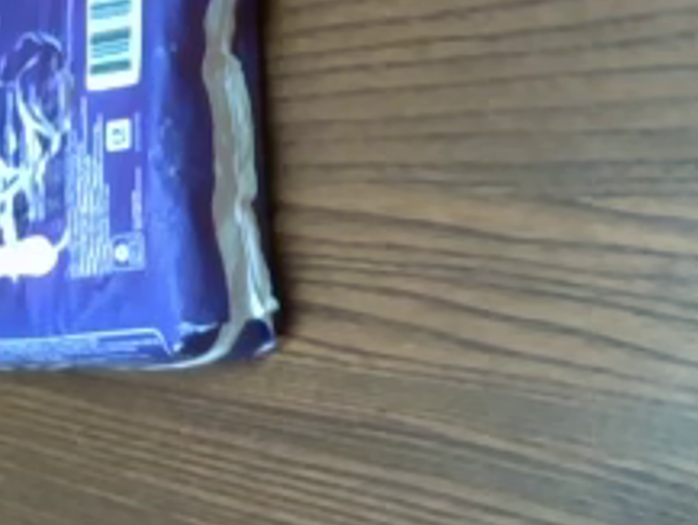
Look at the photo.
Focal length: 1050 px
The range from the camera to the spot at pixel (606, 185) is twenty-nine centimetres.
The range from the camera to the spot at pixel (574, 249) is twenty-nine centimetres.
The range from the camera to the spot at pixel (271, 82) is thirty-five centimetres.
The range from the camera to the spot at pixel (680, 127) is twenty-eight centimetres.
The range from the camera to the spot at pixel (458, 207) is thirty-one centimetres.
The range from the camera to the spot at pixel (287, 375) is thirty-four centimetres.
